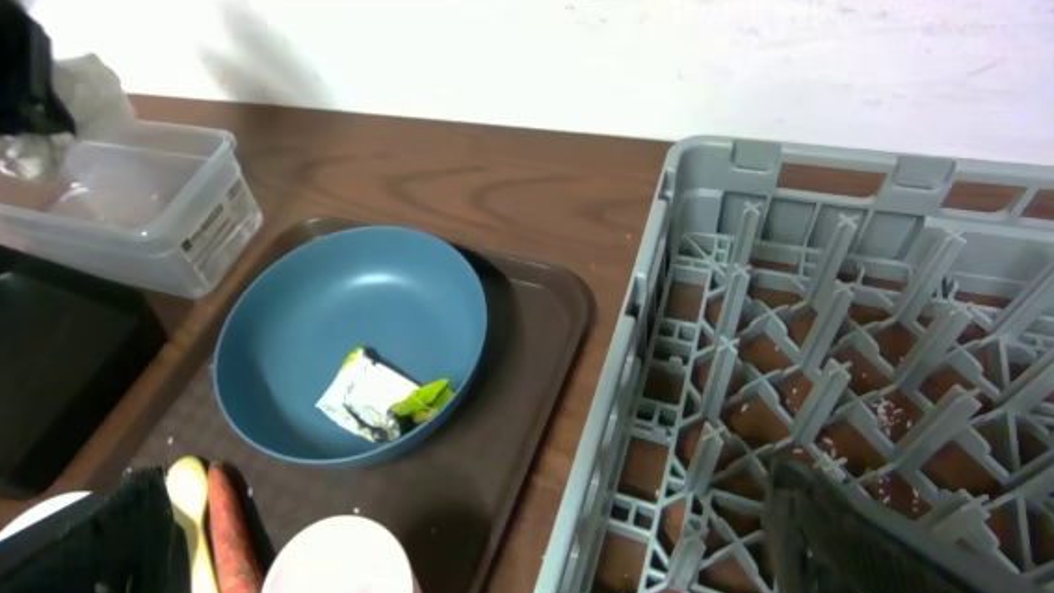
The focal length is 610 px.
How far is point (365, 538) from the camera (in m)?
0.301
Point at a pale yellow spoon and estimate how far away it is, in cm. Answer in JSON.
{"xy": [186, 474], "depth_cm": 42.9}
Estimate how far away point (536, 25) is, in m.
0.526
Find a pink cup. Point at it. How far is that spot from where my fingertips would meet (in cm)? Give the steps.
Where the fingertips would meet: at (453, 518), depth ≈ 9.5 cm
Pink cup: at (339, 588), depth ≈ 28.9 cm
Ahead = object depth - fingertip depth = 28.9 - 9.5 = 19.4 cm
Right of the fingertips ≈ -5.6 cm
Down from the fingertips ≈ 10.6 cm
Distance = sqrt(ahead^2 + right^2 + down^2) = sqrt(19.4^2 + (-5.6)^2 + 10.6^2) = 22.8 cm
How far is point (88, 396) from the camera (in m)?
0.467
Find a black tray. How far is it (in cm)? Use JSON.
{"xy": [8, 354], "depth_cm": 55.2}
